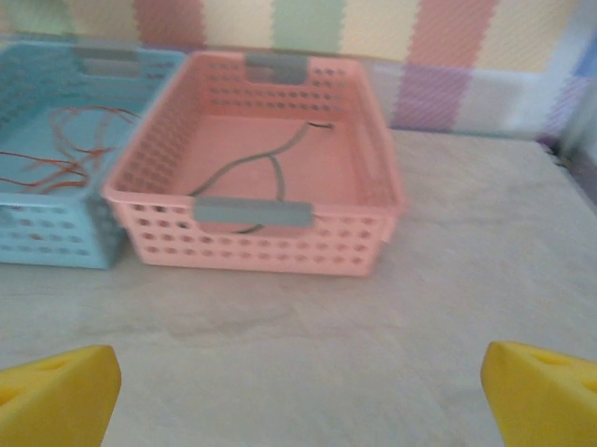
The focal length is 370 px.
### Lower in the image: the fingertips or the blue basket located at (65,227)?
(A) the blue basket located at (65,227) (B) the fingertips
(B)

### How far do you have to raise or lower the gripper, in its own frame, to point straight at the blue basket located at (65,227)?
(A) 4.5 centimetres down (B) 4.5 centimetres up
(A)

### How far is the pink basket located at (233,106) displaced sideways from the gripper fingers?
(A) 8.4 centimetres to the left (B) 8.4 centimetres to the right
(A)

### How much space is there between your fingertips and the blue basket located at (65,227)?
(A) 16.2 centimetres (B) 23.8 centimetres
(B)

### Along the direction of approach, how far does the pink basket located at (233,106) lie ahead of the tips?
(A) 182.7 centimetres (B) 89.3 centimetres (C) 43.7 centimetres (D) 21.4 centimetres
(C)

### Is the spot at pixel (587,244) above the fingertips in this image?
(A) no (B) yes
(B)

